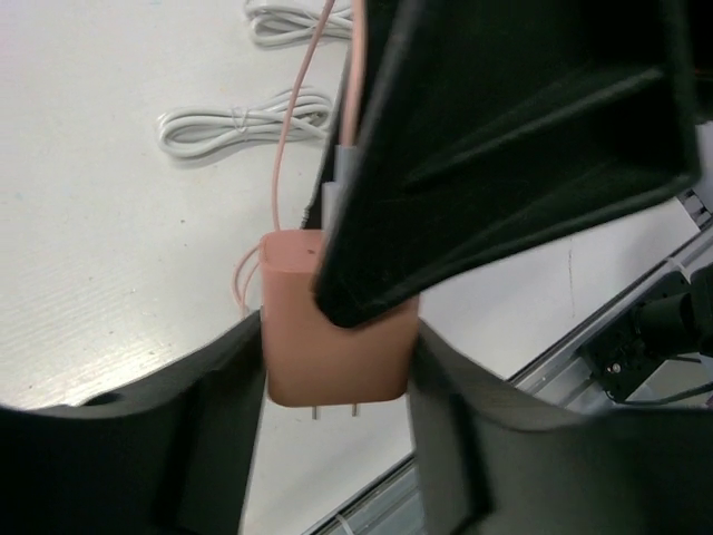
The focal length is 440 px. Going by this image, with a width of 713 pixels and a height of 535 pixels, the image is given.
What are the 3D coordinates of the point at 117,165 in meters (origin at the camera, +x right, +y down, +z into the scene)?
(-0.214, -0.095, 0.391)

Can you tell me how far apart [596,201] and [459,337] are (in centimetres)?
36.2

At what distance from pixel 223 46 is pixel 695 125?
1.583 ft

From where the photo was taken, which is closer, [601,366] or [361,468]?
[361,468]

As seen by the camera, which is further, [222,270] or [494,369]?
[494,369]

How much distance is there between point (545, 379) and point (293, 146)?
355 mm

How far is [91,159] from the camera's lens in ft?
1.27

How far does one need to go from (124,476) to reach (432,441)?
5.8 cm

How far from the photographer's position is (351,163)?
0.09 metres

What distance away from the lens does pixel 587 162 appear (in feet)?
0.29

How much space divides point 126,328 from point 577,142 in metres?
0.36

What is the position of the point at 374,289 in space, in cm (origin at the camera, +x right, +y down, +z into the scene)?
(0.5, 0.5, 10.6)

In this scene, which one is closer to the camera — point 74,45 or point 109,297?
point 109,297

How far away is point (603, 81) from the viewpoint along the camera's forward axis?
81mm

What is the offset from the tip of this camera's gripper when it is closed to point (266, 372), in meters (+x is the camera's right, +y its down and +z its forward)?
(-0.020, 0.013, -0.019)

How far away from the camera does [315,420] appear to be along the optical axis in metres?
0.36

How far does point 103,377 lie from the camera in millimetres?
337

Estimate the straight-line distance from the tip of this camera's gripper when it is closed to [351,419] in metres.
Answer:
0.26

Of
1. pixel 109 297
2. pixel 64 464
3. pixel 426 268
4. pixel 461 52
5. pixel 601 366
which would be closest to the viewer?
pixel 64 464

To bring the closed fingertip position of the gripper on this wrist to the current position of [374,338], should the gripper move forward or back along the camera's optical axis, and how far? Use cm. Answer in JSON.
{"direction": "back", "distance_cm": 2.9}

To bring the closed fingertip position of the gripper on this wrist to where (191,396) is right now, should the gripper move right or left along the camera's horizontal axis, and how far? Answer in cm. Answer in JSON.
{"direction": "left", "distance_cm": 2.4}

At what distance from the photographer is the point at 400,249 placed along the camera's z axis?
10.0cm

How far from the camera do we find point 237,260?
15.59 inches

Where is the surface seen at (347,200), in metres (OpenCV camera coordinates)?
(-0.002, -0.015, 0.094)

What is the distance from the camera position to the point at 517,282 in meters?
0.48

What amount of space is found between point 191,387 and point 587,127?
0.305ft

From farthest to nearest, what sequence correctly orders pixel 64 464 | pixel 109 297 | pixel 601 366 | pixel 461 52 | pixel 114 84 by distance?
1. pixel 601 366
2. pixel 114 84
3. pixel 109 297
4. pixel 461 52
5. pixel 64 464
